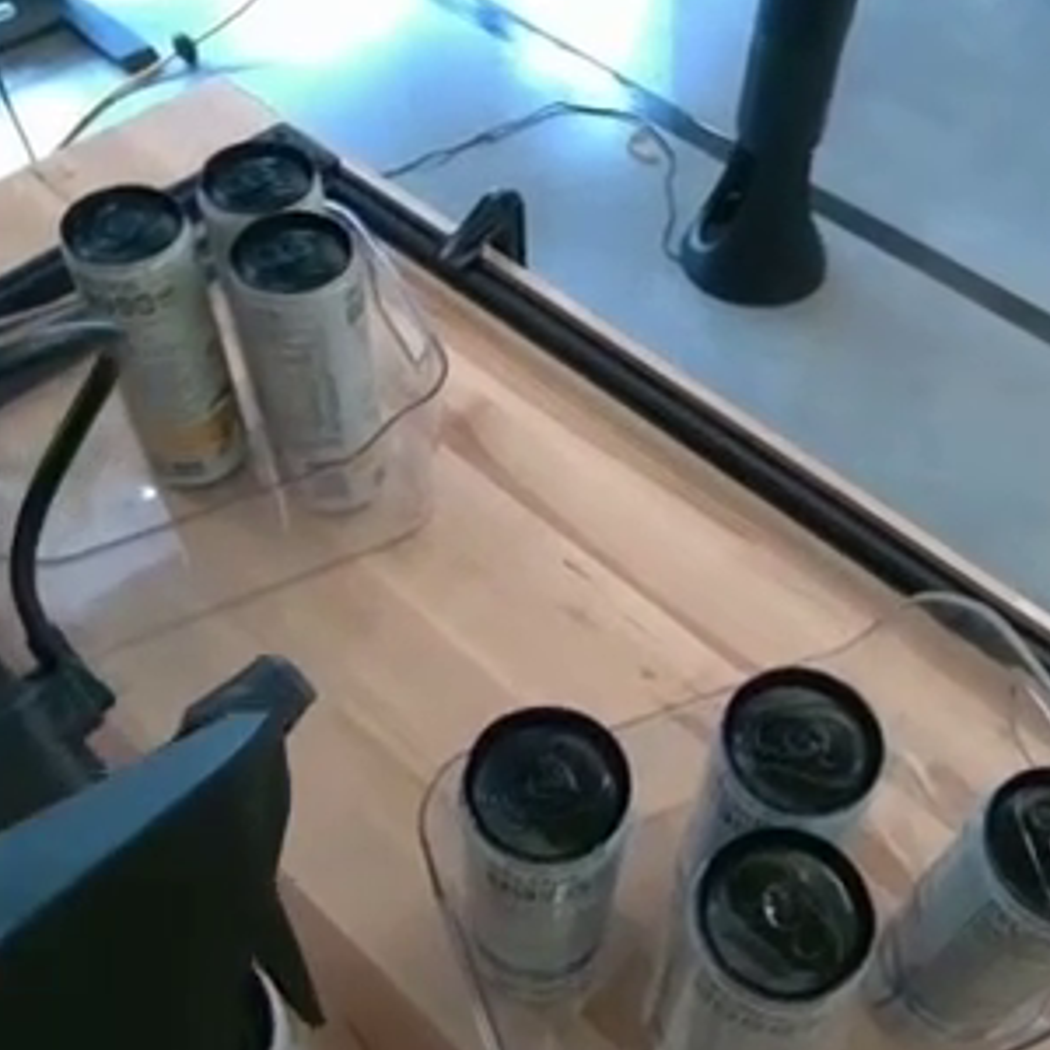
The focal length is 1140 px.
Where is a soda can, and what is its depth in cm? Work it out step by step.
Location: (544, 775)
Edge pixels: (470, 852), (621, 852)
Apparent size = 621 - 470 = 151 px
Actual size ≈ 4.7 cm
Depth = focal length * actual size / apparent size = 1140 * 4.7 / 151 = 35.5 cm
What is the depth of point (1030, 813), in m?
0.360
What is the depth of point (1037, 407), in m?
1.872
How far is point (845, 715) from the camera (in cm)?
38.0
